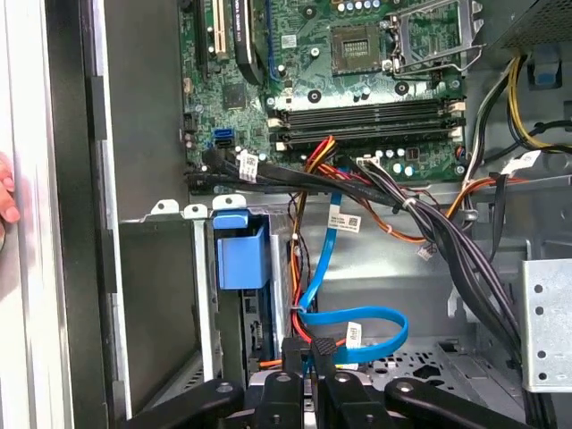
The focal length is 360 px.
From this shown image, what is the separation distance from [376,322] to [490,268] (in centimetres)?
13.4

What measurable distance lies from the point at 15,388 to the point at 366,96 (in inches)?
18.25

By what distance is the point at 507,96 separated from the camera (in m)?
0.294

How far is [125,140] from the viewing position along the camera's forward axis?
0.694 feet

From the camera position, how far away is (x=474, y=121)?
0.300 m

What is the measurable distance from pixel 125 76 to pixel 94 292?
0.129 meters

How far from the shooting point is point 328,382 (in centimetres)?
11.2

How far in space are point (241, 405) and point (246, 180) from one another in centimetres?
17.2

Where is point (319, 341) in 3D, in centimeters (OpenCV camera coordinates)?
(1.6, 5.4, 15.5)

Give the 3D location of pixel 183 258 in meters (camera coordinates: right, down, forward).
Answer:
(-0.089, 0.036, 0.314)

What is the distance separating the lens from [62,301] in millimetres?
367

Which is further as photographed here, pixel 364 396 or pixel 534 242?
pixel 534 242

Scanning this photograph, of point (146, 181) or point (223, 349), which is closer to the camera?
point (223, 349)

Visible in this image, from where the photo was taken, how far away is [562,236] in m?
0.181

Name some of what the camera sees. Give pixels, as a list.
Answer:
- blue flat cable [357,330]

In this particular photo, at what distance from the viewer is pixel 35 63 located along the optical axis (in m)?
0.364

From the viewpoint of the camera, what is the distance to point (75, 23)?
16.8cm
